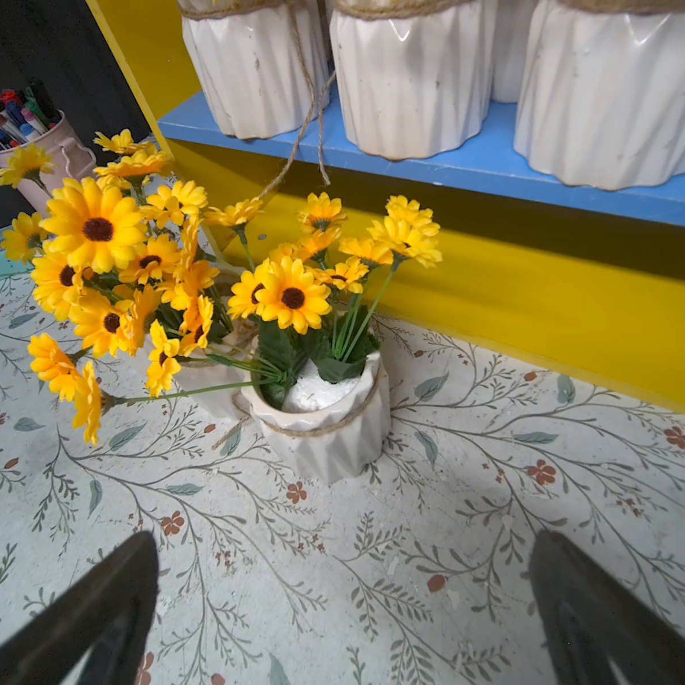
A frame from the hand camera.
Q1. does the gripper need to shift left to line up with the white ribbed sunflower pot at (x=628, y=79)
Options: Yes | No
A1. No

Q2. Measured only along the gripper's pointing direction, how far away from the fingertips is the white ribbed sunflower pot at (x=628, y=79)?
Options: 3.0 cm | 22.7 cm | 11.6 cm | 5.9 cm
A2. 11.6 cm

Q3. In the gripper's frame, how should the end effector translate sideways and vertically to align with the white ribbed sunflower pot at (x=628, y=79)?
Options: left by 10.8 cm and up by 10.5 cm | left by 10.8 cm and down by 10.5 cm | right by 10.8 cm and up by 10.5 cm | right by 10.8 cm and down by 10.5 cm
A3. right by 10.8 cm and up by 10.5 cm

